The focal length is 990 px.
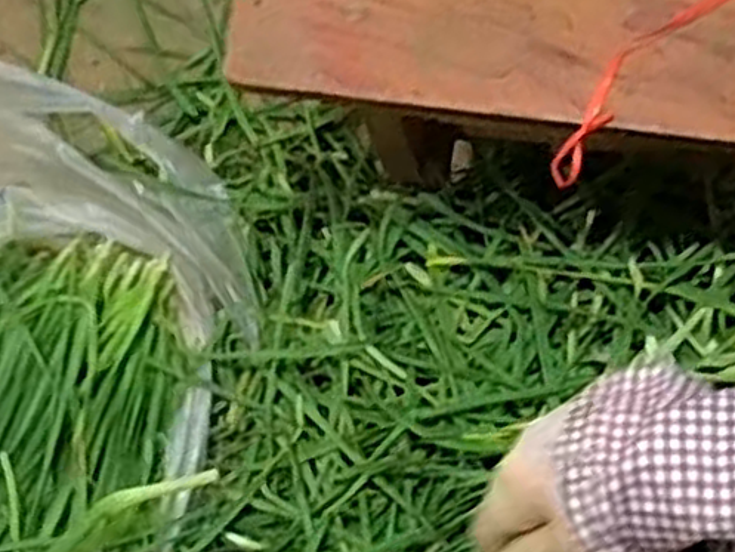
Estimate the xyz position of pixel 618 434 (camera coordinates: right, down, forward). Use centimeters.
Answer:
(10.7, 6.7, 40.7)

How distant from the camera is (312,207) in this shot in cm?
87.0

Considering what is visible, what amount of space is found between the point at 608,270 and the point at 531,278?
2.42 inches

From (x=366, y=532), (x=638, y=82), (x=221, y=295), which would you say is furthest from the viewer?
(x=221, y=295)

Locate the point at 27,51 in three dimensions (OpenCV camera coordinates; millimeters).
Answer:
(-345, -230, 1099)

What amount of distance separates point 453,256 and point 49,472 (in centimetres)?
35.2

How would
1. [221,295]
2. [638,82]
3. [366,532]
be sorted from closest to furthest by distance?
[638,82] → [366,532] → [221,295]

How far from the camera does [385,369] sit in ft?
2.55

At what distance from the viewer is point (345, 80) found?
1.951 feet

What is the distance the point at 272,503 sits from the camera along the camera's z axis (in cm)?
78.8

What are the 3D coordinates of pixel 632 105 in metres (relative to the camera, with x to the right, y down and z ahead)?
(0.153, -0.098, 0.561)

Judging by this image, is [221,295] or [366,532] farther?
[221,295]

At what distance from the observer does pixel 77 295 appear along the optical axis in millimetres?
830

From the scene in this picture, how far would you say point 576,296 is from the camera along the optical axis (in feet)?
2.42

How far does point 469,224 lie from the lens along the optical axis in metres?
0.79

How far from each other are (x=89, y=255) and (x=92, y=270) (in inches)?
0.58

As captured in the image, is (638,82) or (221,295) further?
(221,295)

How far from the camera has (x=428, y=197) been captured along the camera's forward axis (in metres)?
0.80

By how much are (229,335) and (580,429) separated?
0.46m

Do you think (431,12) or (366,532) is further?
(366,532)

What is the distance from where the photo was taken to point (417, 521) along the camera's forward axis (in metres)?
0.72

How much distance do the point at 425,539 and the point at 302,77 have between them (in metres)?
0.34

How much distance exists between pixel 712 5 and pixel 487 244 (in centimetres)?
28.1
